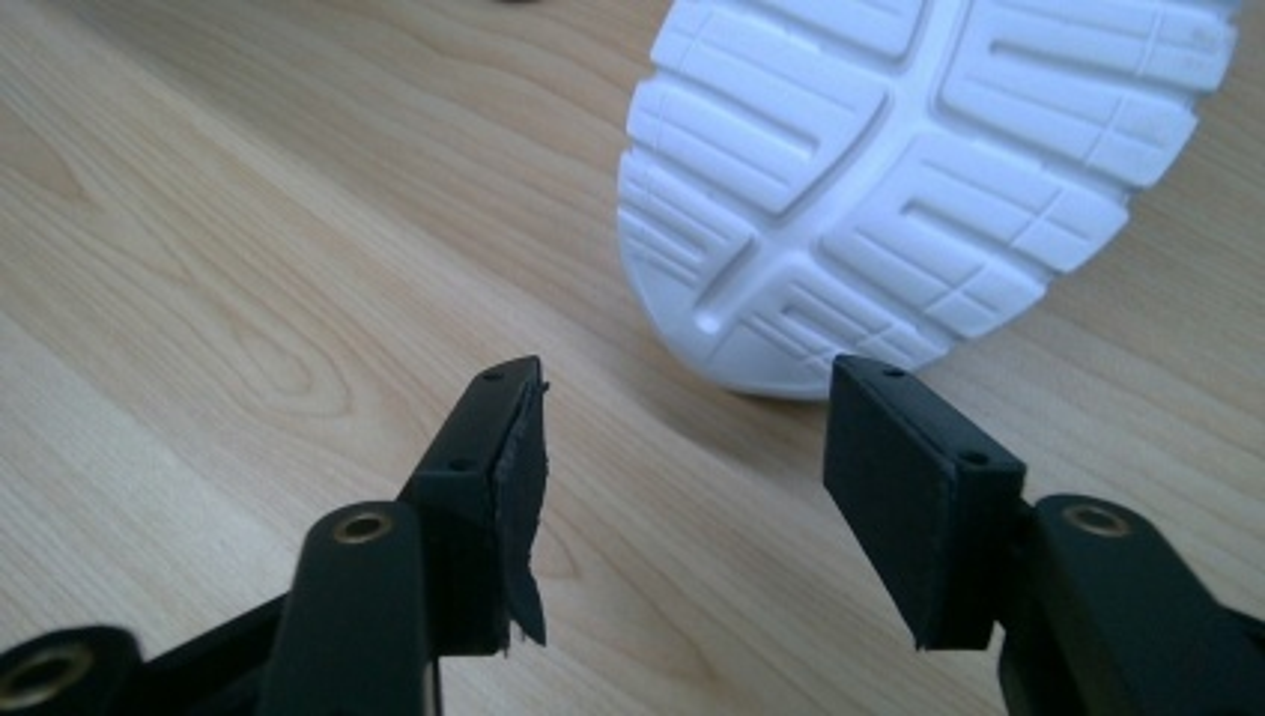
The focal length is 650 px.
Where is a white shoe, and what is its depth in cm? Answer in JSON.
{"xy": [929, 165], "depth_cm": 12.4}
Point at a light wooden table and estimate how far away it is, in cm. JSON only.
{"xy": [225, 252], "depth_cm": 19.3}
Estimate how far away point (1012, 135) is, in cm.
12.0
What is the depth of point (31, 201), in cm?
20.2
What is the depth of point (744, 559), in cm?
15.8
